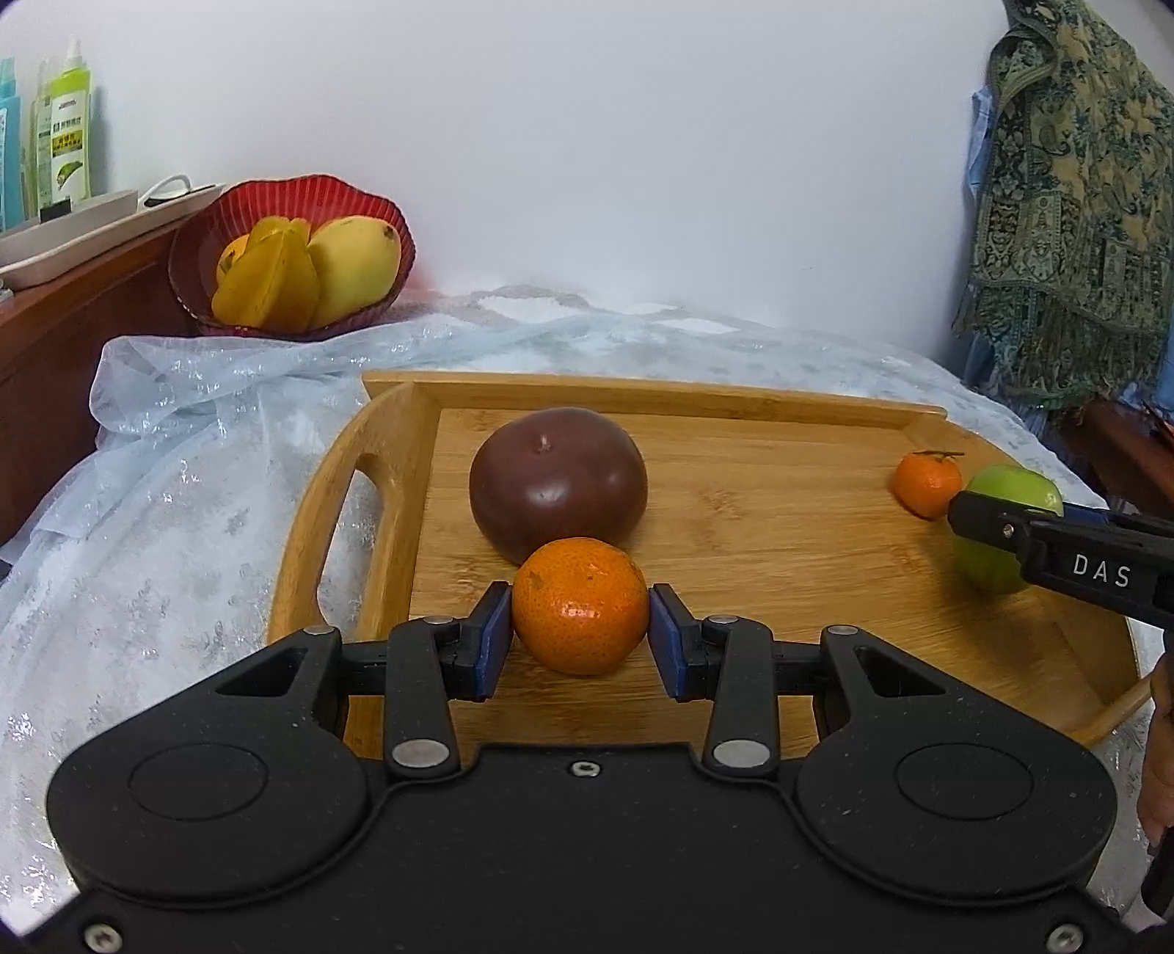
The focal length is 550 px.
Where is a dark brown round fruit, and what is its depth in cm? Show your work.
Pixel: (556, 472)
Edges: (469, 499), (643, 465)
Span in the image = √((643 − 469)² + (499 − 465)²) = 177 px
Real span ≈ 6.5 cm
Distance = focal length × real span ÷ span in the image = 550 × 6.5 ÷ 177 = 20.2 cm
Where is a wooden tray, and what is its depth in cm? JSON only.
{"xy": [772, 518], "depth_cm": 24.5}
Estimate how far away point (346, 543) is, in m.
0.19
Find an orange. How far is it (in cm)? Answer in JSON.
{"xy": [580, 597], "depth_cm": 13.7}
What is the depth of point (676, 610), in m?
0.12
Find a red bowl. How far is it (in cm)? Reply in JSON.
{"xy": [320, 200], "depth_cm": 44.6}
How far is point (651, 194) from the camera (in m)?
0.55
